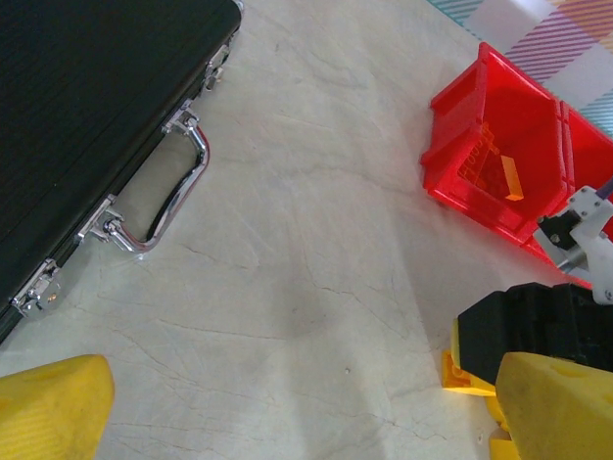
**Question:** Find the real distance, not the image one, between the chrome handle at (x=175, y=191) and the surface at (x=519, y=145).
**Answer:** Somewhere around 38.7 centimeters.

**Question:** Which is the more distant of the surface at (x=60, y=66) and the chrome handle at (x=175, y=191)?
**Answer:** I think the chrome handle at (x=175, y=191).

**Question:** Is the surface at (x=366, y=112) or the surface at (x=126, y=333) the nearer one?
**Answer:** Looks like the surface at (x=126, y=333).

**Question:** What's the distance from my viewpoint to the surface at (x=463, y=385)?
**Answer:** 30.9 centimeters.

**Question:** Check: the surface at (x=100, y=335) nearer than 10 centimeters to camera?
**Answer:** No

